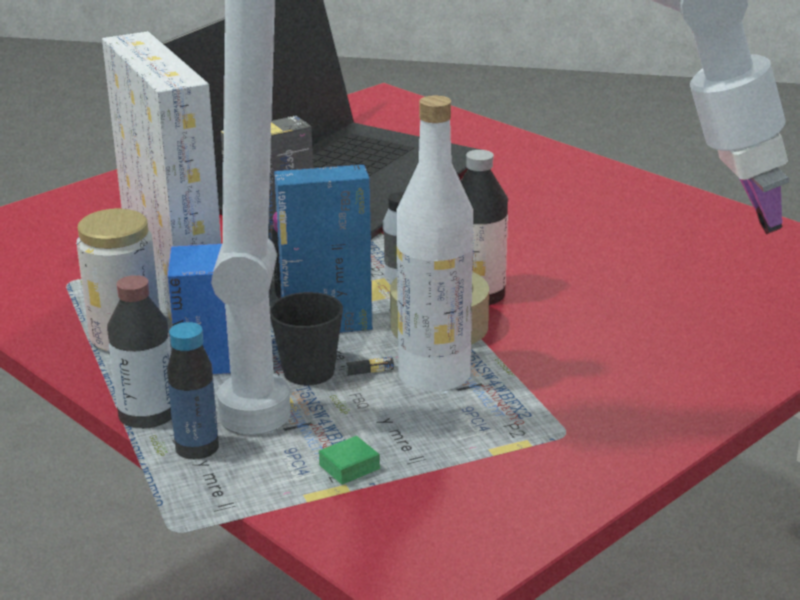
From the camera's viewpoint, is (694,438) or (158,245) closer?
(694,438)

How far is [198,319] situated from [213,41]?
54.4cm

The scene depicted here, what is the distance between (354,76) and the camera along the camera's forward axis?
4597 mm

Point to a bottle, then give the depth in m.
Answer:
(434, 262), 1.326 m

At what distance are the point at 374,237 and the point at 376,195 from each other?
4.27 inches

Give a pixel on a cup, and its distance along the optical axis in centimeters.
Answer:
(307,344), 137.5 centimeters

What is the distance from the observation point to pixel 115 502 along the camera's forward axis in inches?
97.72

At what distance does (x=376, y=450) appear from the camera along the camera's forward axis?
4.271 ft

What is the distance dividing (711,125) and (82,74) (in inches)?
148.60

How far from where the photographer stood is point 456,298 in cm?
135.2

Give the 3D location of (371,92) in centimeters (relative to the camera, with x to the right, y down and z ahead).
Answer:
(-4.7, -33.9, 221.1)

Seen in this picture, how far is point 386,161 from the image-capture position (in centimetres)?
191.3

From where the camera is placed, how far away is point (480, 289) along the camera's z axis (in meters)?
1.491

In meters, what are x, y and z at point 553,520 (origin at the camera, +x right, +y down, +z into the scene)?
(0.137, 0.196, 1.203)

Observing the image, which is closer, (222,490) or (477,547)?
(477,547)

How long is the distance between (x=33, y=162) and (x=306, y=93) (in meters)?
2.192

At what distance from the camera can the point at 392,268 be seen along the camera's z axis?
1.612m

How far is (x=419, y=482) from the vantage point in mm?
1255

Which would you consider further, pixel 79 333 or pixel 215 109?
pixel 215 109
